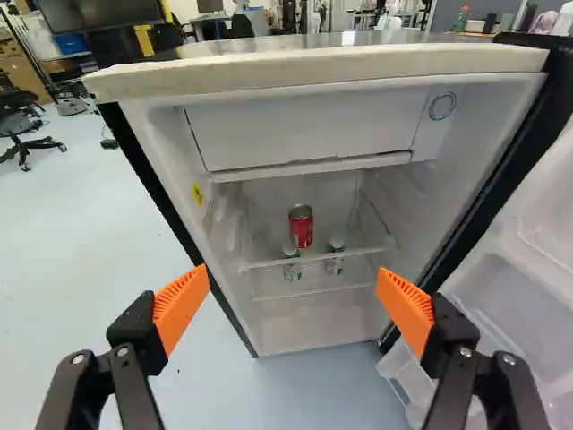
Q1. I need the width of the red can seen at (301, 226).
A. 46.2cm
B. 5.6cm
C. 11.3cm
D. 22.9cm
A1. B

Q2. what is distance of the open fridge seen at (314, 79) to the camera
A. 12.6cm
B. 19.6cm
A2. B

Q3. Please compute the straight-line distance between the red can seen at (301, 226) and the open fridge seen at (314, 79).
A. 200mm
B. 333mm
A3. B

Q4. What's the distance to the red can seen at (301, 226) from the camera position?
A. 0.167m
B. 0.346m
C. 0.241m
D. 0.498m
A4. D

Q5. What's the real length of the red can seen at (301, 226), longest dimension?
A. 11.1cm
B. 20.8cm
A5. A

